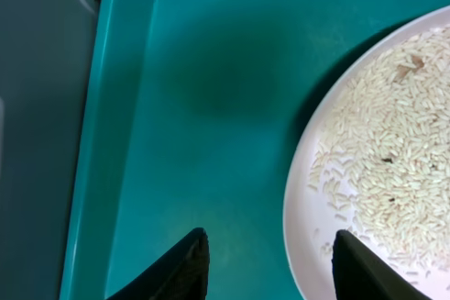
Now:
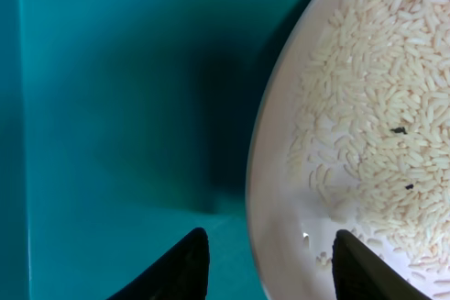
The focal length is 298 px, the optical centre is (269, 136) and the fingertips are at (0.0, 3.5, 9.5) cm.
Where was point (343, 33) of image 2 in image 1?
[355, 93]
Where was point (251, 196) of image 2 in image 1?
[286, 194]
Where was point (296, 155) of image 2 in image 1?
[316, 169]
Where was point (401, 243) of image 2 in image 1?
[384, 240]
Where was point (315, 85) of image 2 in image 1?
[334, 125]
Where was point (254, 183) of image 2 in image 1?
[286, 185]
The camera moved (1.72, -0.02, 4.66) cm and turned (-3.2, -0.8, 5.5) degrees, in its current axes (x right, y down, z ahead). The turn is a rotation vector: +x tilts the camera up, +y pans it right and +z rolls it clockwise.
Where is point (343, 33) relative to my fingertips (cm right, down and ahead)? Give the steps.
Same point in image 1: (355, 93)
Lens distortion: small
With the camera's turn undone = (355, 93) rotated by (3.2, 0.8, -5.5) degrees = (355, 67)
Parallax in y = 67 - 33 = 34 px
Pixels from centre = 67 - 136 = -69 px
Depth = (focal length * move down - pixels from centre * move ahead) / parallax = (298 * (-0.02) - (-69) * 4.66) / 34 = (-5.96 - (-321.54)) / 34 = 315.58 / 34 = 9.3 cm
Right of the camera = (x - centre x) * depth / focal length = (343 - 269) * 9.3 / 298 = 2.3 cm
Down from the camera = (y - centre y) * depth / focal length = (33 - 136) * 9.3 / 298 = -3.2 cm
From the fingertips = (right, down, depth) - fingertips = (2.3, -3.2, 9.3) - (0.0, 3.5, 9.5) = (2.3, -6.7, -0.2) cm
Between the fingers? no
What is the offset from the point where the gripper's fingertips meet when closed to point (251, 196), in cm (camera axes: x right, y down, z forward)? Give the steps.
Same point in image 1: (286, 194)
Lens distortion: small
With the camera's turn undone = (286, 194) rotated by (3.2, 0.8, -5.5) degrees = (295, 175)
Parallax in x = 295 - 251 = 44 px
Pixels from centre = 295 - 269 = 26 px
Depth = (focal length * move right - pixels from centre * move ahead) / parallax = (298 * 1.72 - 26 * 4.66) / 44 = (512.56 - 121.16) / 44 = 391.4 / 44 = 8.9 cm
Right of the camera = (x - centre x) * depth / focal length = (251 - 269) * 8.9 / 298 = -0.5 cm
Down from the camera = (y - centre y) * depth / focal length = (196 - 136) * 8.9 / 298 = 1.8 cm
From the fingertips = (right, down, depth) - fingertips = (-0.5, 1.8, 8.9) - (0.0, 3.5, 9.5) = (-0.5, -1.7, -0.6) cm
Between the fingers? maybe
